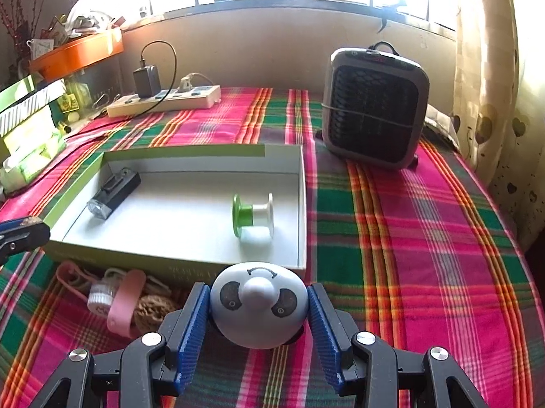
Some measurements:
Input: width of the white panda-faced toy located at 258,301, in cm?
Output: 4.3 centimetres.
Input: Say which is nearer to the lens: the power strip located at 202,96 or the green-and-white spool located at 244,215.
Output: The green-and-white spool.
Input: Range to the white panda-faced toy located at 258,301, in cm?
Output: 10.3 centimetres.
